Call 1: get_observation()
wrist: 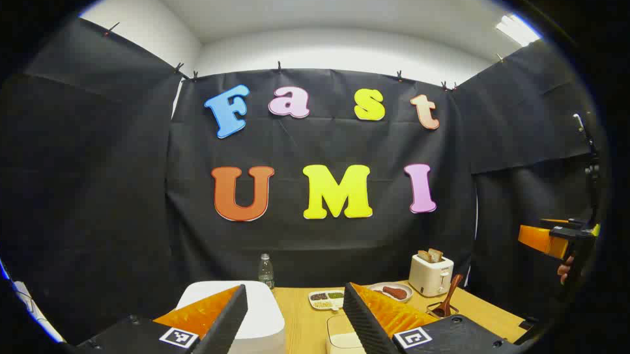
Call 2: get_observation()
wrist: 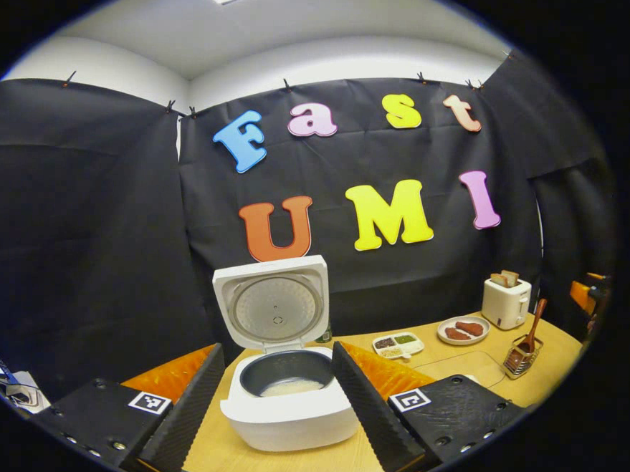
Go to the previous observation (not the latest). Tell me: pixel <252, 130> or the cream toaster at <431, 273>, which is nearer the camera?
cream toaster at <431, 273>
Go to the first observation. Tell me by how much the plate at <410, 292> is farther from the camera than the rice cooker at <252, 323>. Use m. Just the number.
0.360
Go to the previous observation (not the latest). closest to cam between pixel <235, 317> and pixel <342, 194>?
pixel <235, 317>
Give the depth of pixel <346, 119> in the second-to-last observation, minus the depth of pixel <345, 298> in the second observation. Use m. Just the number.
0.154
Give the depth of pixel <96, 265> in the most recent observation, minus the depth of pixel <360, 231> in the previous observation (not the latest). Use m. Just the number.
-0.449
